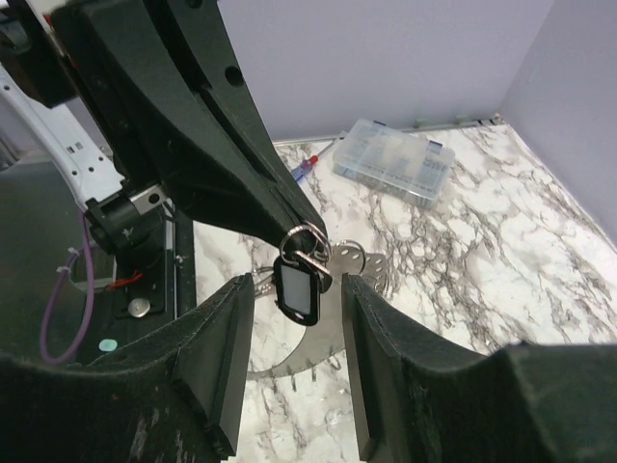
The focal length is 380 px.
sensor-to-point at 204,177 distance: 0.175 meters
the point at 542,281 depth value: 0.603 meters
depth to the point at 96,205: 0.451 meters
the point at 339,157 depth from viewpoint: 0.711 meters
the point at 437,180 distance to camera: 0.683 meters
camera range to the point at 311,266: 0.161 meters
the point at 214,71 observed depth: 0.158 meters
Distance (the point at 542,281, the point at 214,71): 0.624 meters
